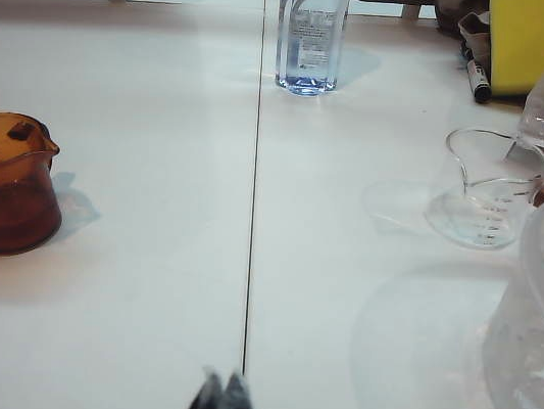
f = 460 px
- Looking at the image, does the amber cup near [8, 167] sit to the right of the end effector? (Y/N)
- N
- How far is the amber cup near [8, 167] beyond where the jaws currently end, along the gripper axis?
- 14.7 cm
